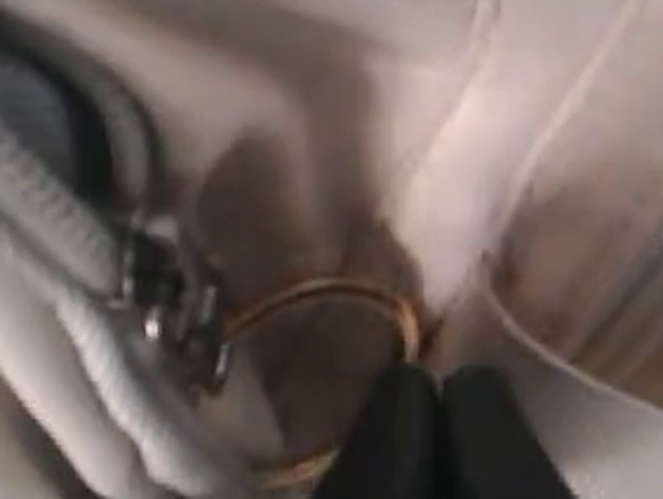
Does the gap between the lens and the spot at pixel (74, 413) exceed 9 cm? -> yes
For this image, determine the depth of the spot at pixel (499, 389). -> The camera is 10.9 cm from the spot at pixel (499, 389).
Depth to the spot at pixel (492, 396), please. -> About 10.8 cm from the camera.
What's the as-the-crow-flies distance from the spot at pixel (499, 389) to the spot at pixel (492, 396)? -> 0.2 cm
